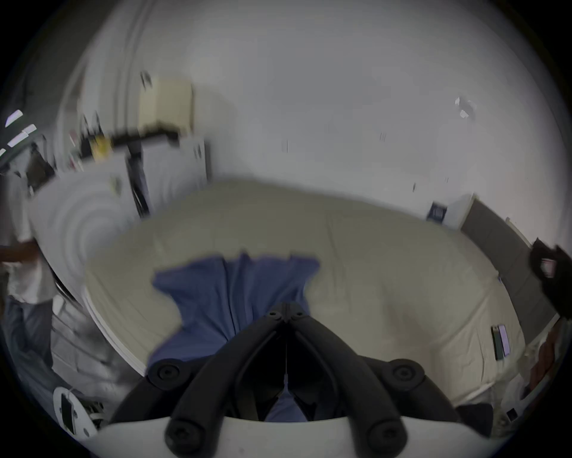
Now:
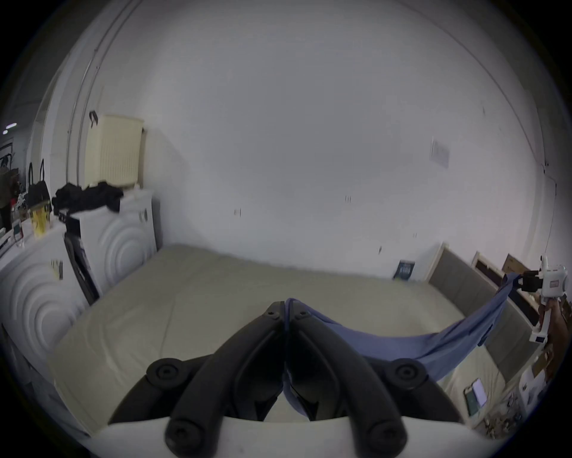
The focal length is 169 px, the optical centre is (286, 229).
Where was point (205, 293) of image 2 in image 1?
[257, 202]
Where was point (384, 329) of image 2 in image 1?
[419, 247]
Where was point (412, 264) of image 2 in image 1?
[444, 209]
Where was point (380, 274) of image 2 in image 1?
[414, 211]
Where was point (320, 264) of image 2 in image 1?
[359, 195]
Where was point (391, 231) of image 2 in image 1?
[424, 170]
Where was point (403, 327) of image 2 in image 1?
[435, 251]
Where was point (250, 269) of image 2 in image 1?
[296, 191]
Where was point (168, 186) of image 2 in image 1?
[218, 128]
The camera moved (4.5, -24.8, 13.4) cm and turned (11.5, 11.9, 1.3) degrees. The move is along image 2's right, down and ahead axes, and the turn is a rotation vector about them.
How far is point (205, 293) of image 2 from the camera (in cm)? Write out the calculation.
Match in image 1: (257, 202)
Lens distortion: too large to triangulate
Estimated depth: about 66.7 cm
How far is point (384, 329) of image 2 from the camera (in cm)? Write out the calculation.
Match in image 1: (419, 247)
Lens distortion: too large to triangulate
Estimated depth: about 60.8 cm
